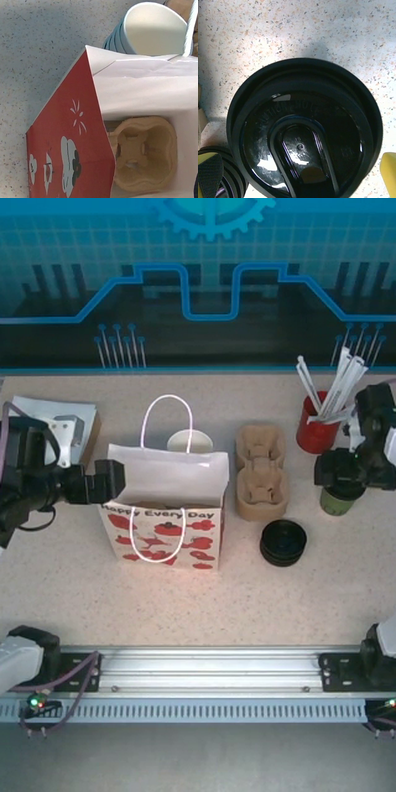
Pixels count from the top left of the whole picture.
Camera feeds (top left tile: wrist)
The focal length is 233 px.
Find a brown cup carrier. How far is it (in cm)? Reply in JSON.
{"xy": [145, 154], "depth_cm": 37.8}
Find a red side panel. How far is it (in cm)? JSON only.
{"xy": [67, 175], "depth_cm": 15.5}
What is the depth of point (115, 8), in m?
0.479
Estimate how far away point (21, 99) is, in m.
0.365
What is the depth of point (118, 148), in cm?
37.1
